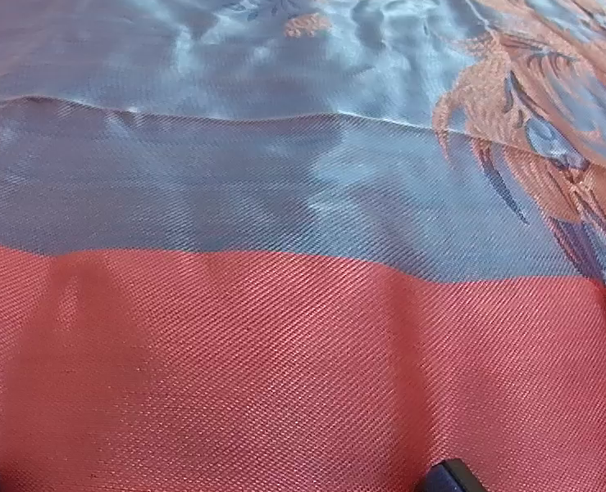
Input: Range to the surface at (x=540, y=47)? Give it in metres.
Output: Roughly 0.299 m from the viewpoint.
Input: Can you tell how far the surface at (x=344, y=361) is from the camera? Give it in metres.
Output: Roughly 0.116 m.
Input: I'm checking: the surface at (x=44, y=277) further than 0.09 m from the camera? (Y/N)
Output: Y
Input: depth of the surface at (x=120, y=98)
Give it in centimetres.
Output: 17.7 cm, roughly.
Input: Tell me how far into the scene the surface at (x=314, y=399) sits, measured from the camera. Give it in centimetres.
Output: The surface at (x=314, y=399) sits about 10.8 cm away.
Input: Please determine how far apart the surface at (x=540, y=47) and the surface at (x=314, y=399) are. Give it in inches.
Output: roughly 12.0 in
